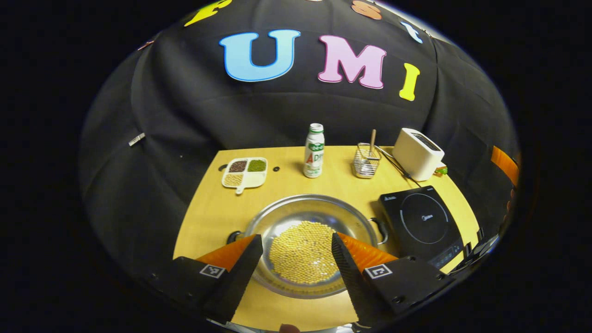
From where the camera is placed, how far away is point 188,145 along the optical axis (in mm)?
593

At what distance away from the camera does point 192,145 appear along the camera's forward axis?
60.0 centimetres

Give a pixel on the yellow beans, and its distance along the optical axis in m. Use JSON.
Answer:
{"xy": [303, 252], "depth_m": 0.298}

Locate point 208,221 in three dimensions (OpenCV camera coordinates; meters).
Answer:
(-0.254, 0.173, 0.355)

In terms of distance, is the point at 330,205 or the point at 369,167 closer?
the point at 330,205

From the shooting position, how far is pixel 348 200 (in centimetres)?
42.9

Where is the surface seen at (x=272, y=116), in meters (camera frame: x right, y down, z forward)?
(-0.100, -0.265, 0.613)

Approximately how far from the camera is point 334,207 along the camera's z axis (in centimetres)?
35.0

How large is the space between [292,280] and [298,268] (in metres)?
0.038

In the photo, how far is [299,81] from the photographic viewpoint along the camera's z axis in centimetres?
52.0

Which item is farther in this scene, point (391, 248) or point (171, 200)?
point (171, 200)

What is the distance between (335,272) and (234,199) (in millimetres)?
370

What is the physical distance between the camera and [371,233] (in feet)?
0.878

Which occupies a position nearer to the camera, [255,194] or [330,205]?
[330,205]

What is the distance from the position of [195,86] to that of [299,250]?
748mm

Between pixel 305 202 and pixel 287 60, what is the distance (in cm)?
59.6

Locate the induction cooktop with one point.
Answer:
[423,222]

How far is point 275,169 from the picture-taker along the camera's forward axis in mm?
556

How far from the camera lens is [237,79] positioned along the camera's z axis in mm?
453
